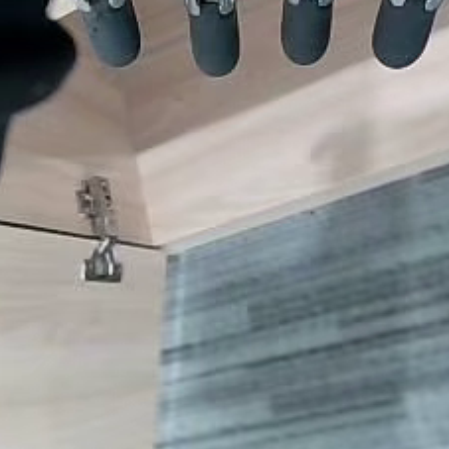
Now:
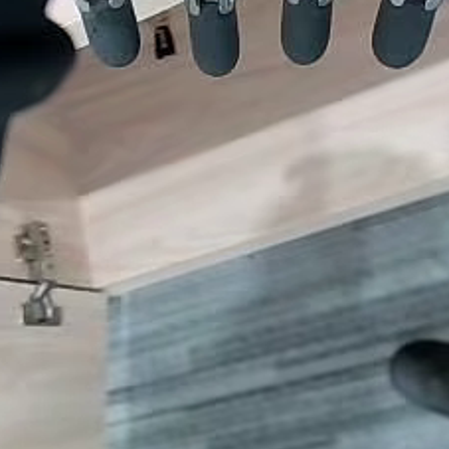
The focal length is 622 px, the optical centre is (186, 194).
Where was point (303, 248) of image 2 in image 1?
[367, 202]
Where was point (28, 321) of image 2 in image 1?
[90, 277]
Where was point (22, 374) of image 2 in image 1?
[83, 330]
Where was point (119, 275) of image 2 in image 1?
[178, 233]
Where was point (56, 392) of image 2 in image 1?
[117, 348]
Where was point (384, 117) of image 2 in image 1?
out of view
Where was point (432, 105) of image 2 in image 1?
out of view
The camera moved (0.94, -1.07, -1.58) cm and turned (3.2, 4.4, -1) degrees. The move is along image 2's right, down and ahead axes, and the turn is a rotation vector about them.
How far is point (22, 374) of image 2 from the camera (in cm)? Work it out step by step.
In image 1: (83, 330)
Lens distortion: small
Without the rotation = (83, 330) rotated by (-3.2, -4.4, 1) degrees = (29, 367)
Parallax in x = 29 - 22 = 7 px, too small to triangulate
Estimated depth ≈ 56.1 cm
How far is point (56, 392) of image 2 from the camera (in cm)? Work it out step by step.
In image 1: (117, 348)
Lens distortion: small
Without the rotation = (117, 348) rotated by (-3.2, -4.4, 1) degrees = (64, 386)
Parallax in x = 64 - 56 = 8 px, too small to triangulate
Estimated depth ≈ 61.0 cm
